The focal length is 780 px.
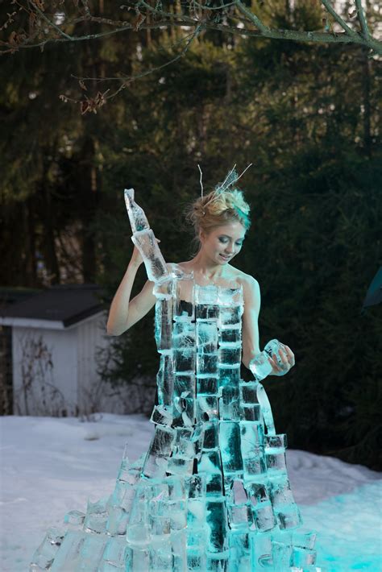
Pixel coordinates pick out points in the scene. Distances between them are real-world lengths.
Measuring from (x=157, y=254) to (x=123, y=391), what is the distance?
18.2ft

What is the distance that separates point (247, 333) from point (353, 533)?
1564 millimetres

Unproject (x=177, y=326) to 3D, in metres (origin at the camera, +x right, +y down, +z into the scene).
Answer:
(-0.06, 0.18, 3.39)

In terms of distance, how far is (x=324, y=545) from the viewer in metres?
4.16

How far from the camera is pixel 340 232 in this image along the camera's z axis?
5984 mm

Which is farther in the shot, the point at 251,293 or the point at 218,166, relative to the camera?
the point at 218,166

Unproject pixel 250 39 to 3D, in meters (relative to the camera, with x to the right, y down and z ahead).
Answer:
(0.52, -2.15, 6.86)

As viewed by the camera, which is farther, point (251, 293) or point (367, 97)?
point (367, 97)

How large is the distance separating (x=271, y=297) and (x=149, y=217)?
145 cm

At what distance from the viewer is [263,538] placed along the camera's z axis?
3.31 metres

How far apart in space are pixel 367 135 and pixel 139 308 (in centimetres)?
353

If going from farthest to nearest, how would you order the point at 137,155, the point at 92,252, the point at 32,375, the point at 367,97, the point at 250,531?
the point at 92,252
the point at 32,375
the point at 137,155
the point at 367,97
the point at 250,531

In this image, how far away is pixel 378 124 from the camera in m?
6.32

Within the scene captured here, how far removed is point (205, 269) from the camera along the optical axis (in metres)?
3.52

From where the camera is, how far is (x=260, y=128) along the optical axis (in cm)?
722

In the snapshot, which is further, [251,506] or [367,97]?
[367,97]

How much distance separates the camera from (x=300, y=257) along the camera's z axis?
632 cm

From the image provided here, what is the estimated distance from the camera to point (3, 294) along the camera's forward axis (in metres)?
10.7

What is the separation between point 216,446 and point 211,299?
63 centimetres

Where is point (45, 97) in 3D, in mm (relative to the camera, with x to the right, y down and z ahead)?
(-1879, -2431, 10133)

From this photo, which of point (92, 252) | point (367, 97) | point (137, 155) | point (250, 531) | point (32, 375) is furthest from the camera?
point (92, 252)

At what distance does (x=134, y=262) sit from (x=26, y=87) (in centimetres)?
769

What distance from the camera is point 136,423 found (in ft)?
24.3
